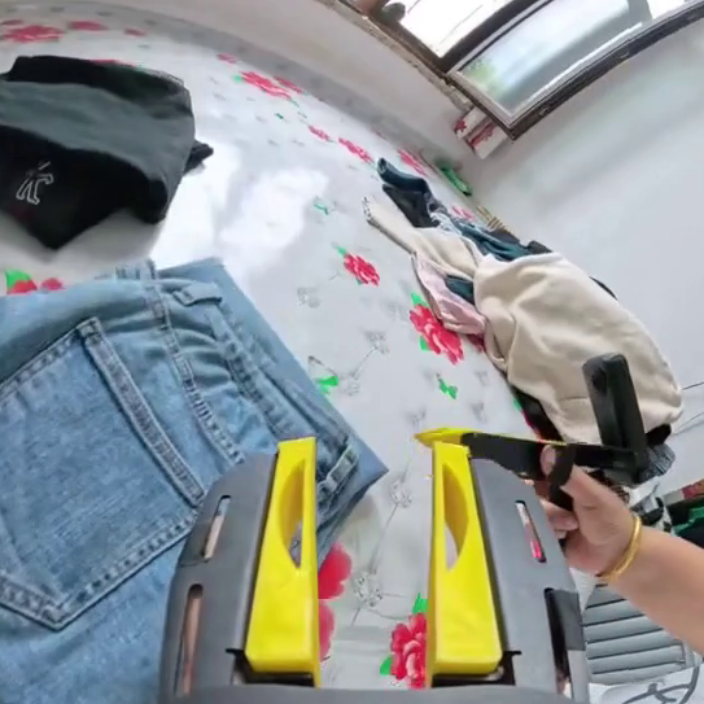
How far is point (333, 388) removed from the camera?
0.410 m

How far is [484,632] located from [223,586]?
56 mm

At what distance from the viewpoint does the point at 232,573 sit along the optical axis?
0.067 metres

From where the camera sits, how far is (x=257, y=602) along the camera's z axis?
6.2 cm

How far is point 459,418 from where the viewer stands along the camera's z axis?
55.4 centimetres

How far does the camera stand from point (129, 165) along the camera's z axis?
0.351 m

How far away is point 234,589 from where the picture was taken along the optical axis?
2.52 inches

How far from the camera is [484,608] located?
58mm

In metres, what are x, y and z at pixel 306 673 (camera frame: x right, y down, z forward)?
(-0.010, 0.057, 0.049)

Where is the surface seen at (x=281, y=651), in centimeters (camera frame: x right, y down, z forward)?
(-1.5, 5.4, 5.2)

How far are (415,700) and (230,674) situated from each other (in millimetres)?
34

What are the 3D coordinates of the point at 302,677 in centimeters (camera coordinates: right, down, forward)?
(-1.1, 5.8, 4.9)

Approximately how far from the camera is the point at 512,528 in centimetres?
7.7

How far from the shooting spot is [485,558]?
7.0 cm
